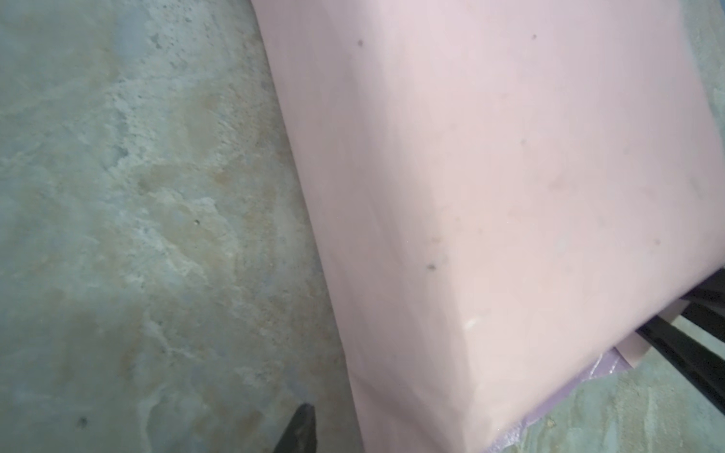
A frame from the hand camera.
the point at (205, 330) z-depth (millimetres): 107
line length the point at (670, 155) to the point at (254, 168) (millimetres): 138
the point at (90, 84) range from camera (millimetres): 108
